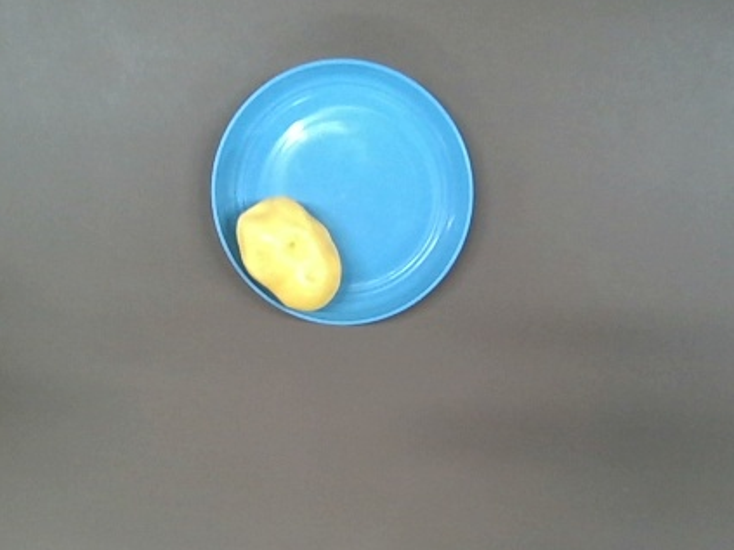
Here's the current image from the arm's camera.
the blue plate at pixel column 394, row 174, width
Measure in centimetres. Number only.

20.3

